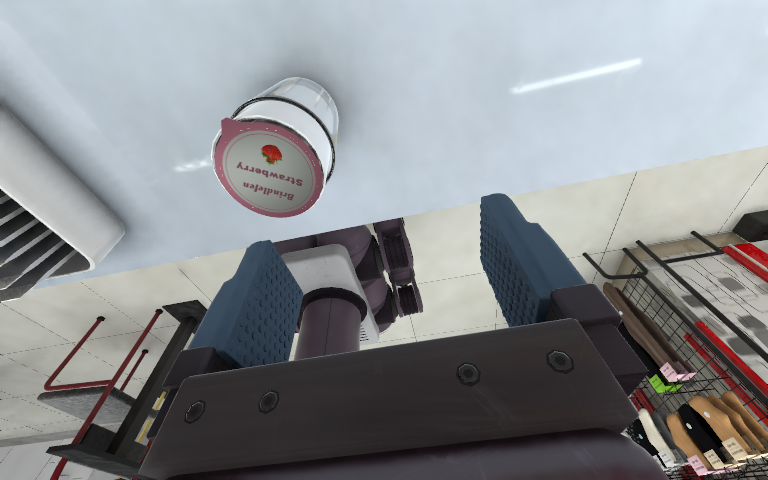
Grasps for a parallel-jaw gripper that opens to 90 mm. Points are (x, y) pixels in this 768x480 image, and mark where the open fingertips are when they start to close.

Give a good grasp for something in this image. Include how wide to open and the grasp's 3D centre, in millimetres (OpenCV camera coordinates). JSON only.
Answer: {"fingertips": [[218, 113], [333, 184]], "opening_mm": 90, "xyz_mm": [-76, -65, 210]}

